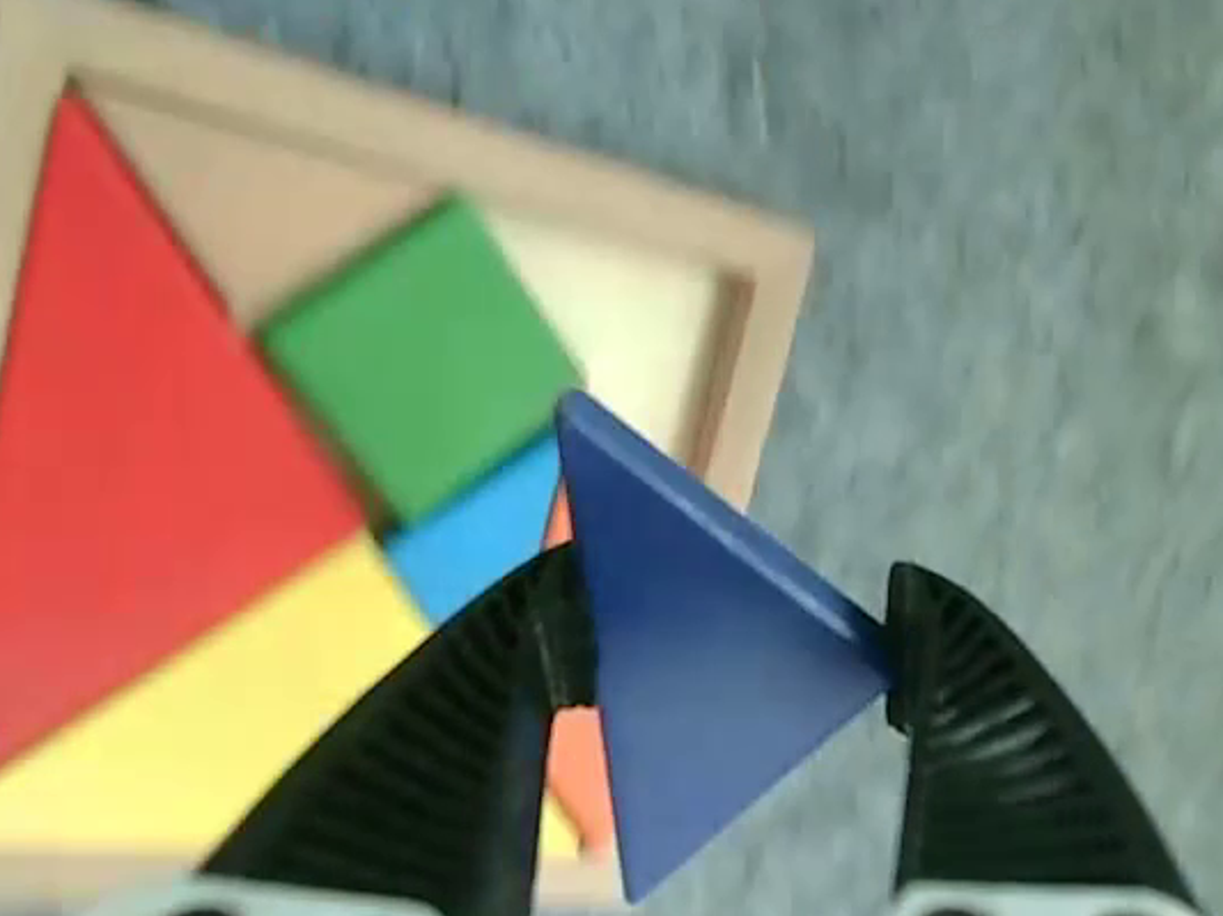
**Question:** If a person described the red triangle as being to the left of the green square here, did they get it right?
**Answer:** yes

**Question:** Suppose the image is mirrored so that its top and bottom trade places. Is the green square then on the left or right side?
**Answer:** left

